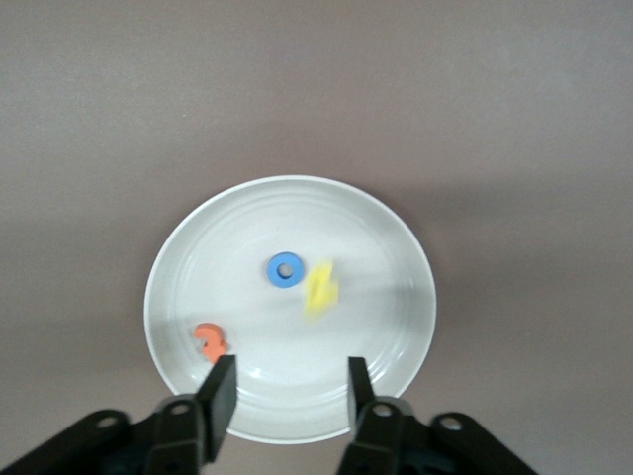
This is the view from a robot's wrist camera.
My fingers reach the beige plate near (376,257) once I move 5 centimeters to the right, 3 centimeters up and 11 centimeters forward.
